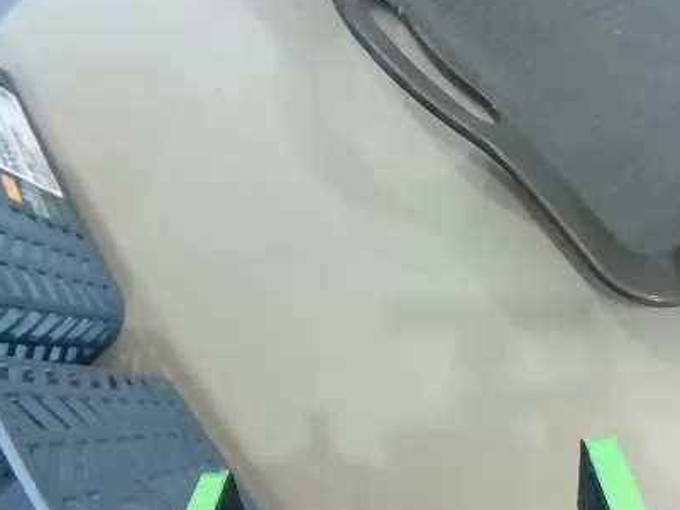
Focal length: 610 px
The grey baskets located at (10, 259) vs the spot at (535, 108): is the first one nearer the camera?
yes
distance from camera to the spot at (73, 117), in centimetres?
30.8 cm
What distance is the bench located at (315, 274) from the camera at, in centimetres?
25.9 cm
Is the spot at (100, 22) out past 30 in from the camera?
no
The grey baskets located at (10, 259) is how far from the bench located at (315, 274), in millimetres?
124 mm
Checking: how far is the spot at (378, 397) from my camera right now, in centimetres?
24.4 cm
